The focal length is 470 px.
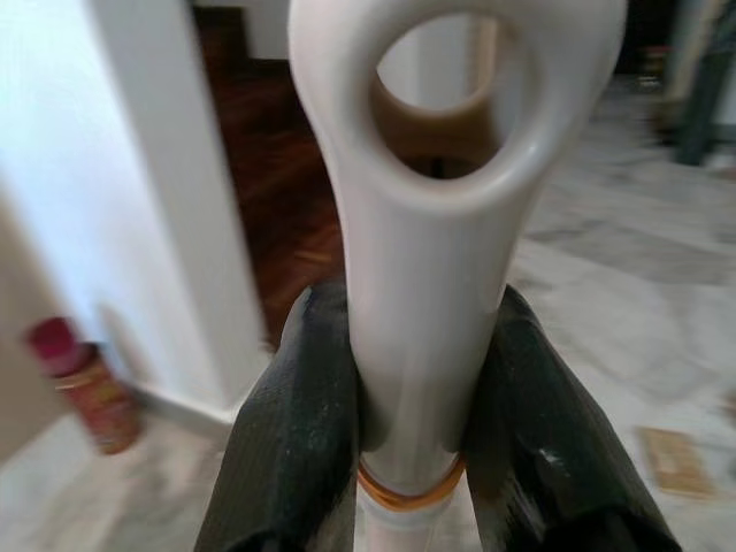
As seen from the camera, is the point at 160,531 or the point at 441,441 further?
the point at 160,531

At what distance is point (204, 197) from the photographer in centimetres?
76.5

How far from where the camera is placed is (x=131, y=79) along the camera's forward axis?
1.972ft

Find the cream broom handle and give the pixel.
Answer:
(443, 247)

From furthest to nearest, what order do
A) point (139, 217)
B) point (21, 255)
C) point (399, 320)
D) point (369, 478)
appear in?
1. point (21, 255)
2. point (139, 217)
3. point (369, 478)
4. point (399, 320)

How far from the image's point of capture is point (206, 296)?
807mm

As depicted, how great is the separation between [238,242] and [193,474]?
18.64 inches

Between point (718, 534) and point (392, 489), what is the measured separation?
0.984m

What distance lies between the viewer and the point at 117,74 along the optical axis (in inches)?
23.27

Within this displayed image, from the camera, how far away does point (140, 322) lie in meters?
0.880

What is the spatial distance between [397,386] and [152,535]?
0.967 metres

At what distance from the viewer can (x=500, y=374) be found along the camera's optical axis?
0.067 m

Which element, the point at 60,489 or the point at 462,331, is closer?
the point at 462,331

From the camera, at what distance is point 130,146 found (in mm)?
656

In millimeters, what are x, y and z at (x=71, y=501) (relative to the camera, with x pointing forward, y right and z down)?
(891, -569, 437)

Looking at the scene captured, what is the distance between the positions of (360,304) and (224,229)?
0.796 m

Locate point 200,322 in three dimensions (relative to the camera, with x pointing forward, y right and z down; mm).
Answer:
(811, -295, 86)

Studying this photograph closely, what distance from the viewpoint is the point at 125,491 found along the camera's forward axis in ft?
2.958
